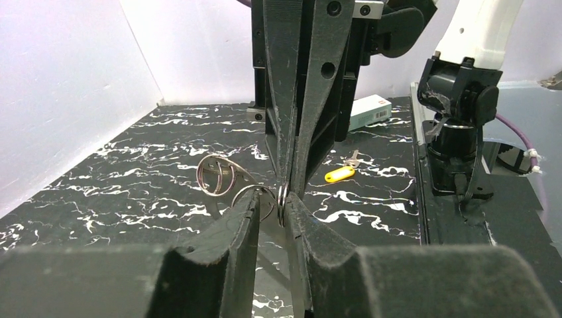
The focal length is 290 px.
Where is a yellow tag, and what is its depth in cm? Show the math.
Pixel: (344, 172)
Opposite edges: (325, 179), (354, 168)
Apparent size = sqrt((354 - 325)^2 + (179 - 168)^2) = 31 px
Actual size ≈ 4.9 cm
Distance = focal length * actual size / apparent size = 290 * 4.9 / 31 = 45.8 cm
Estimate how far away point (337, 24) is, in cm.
15.2
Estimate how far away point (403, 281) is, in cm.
3.1
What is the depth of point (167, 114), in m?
0.81
